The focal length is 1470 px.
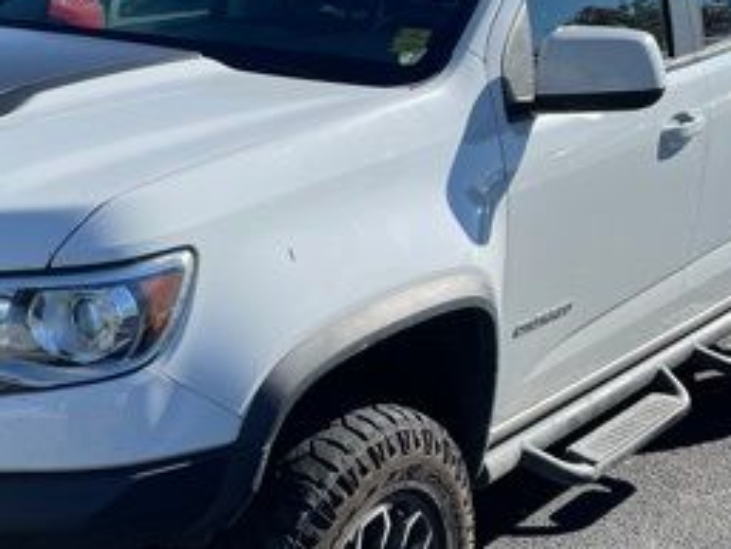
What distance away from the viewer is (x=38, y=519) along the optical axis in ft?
7.46

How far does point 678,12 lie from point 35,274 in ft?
7.99

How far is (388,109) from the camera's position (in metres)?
2.94

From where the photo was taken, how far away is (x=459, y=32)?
10.6ft

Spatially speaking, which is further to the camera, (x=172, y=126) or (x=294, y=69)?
(x=294, y=69)

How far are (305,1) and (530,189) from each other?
30.1 inches

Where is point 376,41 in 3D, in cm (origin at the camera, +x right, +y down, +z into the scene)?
(2, -53, 334)

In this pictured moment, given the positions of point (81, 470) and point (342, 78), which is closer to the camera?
point (81, 470)

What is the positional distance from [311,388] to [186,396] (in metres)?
0.42

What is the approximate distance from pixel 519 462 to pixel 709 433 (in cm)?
194

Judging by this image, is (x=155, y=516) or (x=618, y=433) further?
(x=618, y=433)

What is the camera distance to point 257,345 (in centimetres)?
248

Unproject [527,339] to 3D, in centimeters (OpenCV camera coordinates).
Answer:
(36, 15, 338)

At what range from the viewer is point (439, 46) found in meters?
3.23

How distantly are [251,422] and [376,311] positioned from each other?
1.27 ft

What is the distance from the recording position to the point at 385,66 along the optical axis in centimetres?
322

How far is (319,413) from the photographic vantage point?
9.35 ft

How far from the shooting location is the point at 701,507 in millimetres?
4605

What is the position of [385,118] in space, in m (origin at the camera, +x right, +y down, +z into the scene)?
(0.04, -0.31, 2.92)

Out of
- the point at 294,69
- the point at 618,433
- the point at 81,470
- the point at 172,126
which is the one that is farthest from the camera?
the point at 618,433

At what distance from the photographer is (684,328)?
4.39m

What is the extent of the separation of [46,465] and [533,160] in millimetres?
1437

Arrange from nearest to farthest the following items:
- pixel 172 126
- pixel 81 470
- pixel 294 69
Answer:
pixel 81 470, pixel 172 126, pixel 294 69
